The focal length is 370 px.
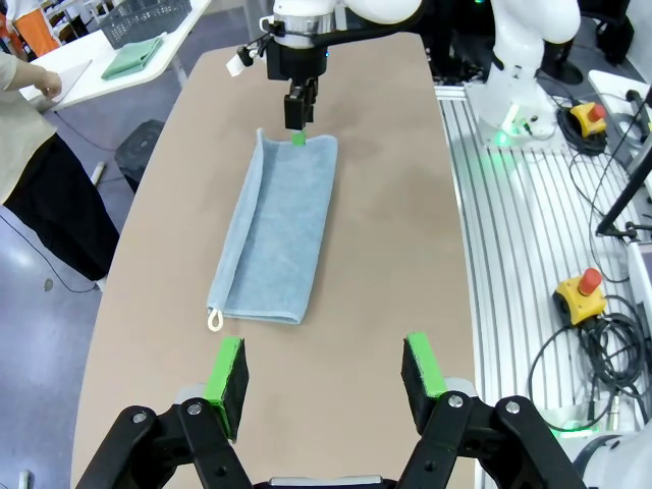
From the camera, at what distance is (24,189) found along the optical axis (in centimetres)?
81.2

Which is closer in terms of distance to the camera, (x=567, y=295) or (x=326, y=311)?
(x=326, y=311)

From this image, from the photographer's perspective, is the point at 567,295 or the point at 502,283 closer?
the point at 567,295

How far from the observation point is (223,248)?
1.898ft

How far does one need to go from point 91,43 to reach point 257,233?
4.414 ft

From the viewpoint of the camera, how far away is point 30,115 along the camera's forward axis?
751 mm

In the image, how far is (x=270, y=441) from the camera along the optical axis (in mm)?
430

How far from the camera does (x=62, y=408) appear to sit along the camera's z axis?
1.340 m

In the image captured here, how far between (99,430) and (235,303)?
1.007ft

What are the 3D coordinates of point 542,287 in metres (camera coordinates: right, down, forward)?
(0.415, 0.066, 0.617)

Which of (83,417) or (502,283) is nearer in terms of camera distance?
(83,417)

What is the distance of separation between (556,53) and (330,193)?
2459mm

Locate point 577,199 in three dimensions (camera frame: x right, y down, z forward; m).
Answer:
(0.573, -0.122, 0.695)

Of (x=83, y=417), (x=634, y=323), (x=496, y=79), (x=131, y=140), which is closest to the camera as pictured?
(x=83, y=417)

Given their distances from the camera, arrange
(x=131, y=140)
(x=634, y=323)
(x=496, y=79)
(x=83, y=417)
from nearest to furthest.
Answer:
(x=83, y=417) < (x=634, y=323) < (x=496, y=79) < (x=131, y=140)

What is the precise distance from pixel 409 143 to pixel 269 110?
0.972 feet

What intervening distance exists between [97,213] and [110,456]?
4.435 feet

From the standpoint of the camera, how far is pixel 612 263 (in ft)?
2.016

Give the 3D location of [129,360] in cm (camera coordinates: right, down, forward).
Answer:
(-30.1, 16.6, 50.3)

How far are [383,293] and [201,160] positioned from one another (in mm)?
435

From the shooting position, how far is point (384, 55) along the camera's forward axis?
0.781 meters

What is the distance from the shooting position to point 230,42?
8.382 ft

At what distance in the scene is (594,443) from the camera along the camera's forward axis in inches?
14.22
